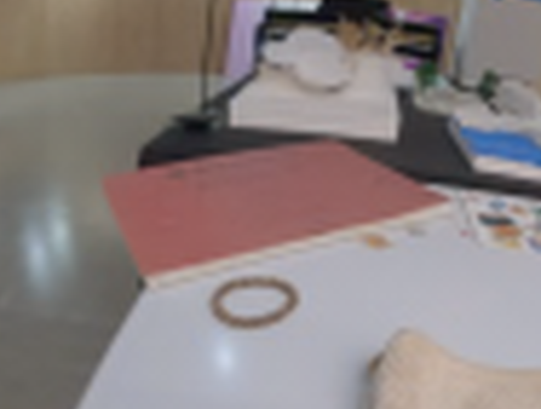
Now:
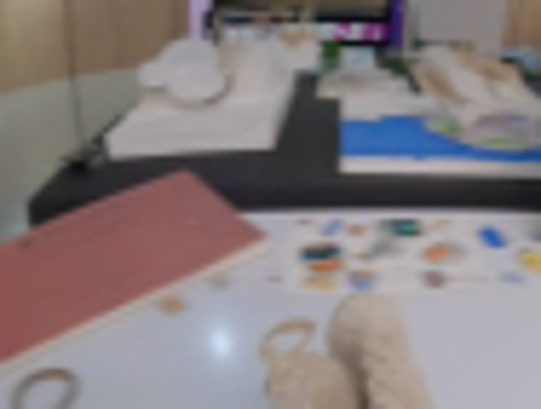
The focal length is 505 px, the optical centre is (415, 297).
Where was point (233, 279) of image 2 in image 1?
[427, 229]
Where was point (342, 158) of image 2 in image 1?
[474, 156]
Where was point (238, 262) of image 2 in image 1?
[429, 216]
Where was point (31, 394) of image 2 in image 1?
[237, 298]
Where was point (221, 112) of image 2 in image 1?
[343, 101]
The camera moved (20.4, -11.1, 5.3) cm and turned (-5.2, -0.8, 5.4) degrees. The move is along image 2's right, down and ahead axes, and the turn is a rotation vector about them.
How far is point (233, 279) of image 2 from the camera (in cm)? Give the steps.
In image 1: (427, 229)
Lens distortion: too large to triangulate
Depth ≈ 50.9 cm
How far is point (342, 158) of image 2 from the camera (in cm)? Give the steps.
In image 1: (474, 156)
Lens distortion: small
Corrected for the turn = (474, 156) rotated by (5.2, 0.8, -5.4) degrees = (467, 99)
Shift in x = 467 - 342 = 125 px
Pixels from centre = 467 - 415 = 52 px
Depth = (focal length · move right - pixels from centre · move ahead) / shift = (505 · 20.4 - 52 · 5.3) / 125 = (10302 - 275.6) / 125 = 10026.4 / 125 = 80.2 cm
